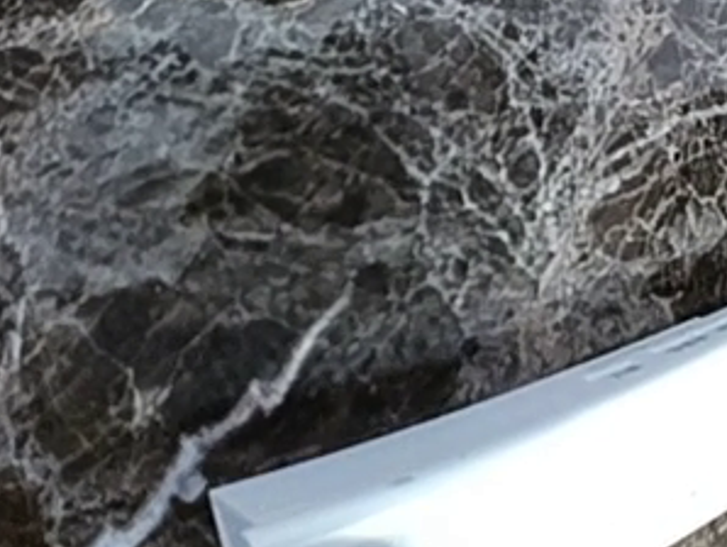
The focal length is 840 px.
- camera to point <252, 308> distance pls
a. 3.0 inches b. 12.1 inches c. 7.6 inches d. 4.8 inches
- d
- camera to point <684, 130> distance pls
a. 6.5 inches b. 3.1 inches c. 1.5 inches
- a
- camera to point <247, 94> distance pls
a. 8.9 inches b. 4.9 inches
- b
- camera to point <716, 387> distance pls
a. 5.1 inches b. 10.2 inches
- a
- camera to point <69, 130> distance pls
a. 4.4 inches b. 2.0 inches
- a
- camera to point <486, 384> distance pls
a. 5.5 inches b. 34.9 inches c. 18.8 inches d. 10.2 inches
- a
